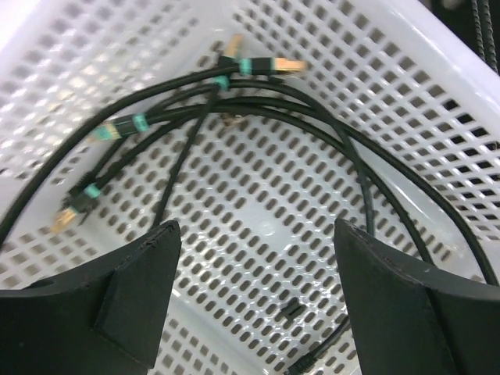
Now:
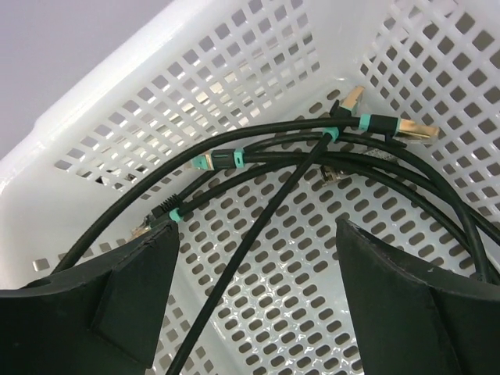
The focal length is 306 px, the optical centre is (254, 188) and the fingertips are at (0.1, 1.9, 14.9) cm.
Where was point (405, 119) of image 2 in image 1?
[281, 58]
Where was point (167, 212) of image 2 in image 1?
[84, 189]
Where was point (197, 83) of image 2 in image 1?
[76, 53]
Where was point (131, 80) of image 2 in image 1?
[2, 60]
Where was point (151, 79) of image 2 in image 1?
[22, 56]
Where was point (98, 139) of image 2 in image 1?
out of view
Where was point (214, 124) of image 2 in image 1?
[109, 94]
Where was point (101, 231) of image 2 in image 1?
[12, 224]
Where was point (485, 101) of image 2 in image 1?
[331, 31]
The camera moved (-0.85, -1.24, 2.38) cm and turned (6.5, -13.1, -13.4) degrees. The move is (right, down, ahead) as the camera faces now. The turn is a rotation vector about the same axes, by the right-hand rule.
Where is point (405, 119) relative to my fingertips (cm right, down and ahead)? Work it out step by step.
Match in image 1: (281, 58)
Lens distortion: small
With the camera's turn undone = (281, 58) rotated by (-6.5, 13.1, 13.4) degrees = (378, 109)
Parallax in x = 378 - 405 = -27 px
Pixels from centre = 378 - 254 = 124 px
Depth = (focal length × move right - pixels from centre × move ahead) / parallax = (306 × (-0.85) - 124 × 2.38) / (-27) = (-260.1 - 295.12) / (-27) = -555.22 / (-27) = 20.6 cm
Right of the camera = (x - centre x) × depth / focal length = (405 - 254) × 20.6 / 306 = 10.2 cm
Down from the camera = (y - centre y) × depth / focal length = (119 - 188) × 20.6 / 306 = -4.6 cm
Offset = (right, down, depth) - fingertips = (10.2, -4.6, 20.6) - (0.1, 1.9, 14.9) = (10.1, -6.5, 5.7) cm
Between the fingers? no
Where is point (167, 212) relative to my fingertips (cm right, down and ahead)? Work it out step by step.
Match in image 1: (84, 189)
Lens distortion: small
With the camera's turn undone = (84, 189) rotated by (-6.5, 13.1, 13.4) degrees = (166, 194)
Parallax in y = 194 - 212 = -18 px
Pixels from centre = 194 - 188 = 6 px
Depth = (focal length × move down - pixels from centre × move ahead) / parallax = (306 × (-1.24) - 6 × 2.38) / (-18) = (-379.44 - 14.28) / (-18) = -393.72 / (-18) = 21.9 cm
Right of the camera = (x - centre x) × depth / focal length = (167 - 254) × 21.9 / 306 = -6.2 cm
Down from the camera = (y - centre y) × depth / focal length = (212 - 188) × 21.9 / 306 = 1.7 cm
Offset = (right, down, depth) - fingertips = (-6.2, 1.7, 21.9) - (0.1, 1.9, 14.9) = (-6.3, -0.2, 7.0) cm
Between the fingers? no
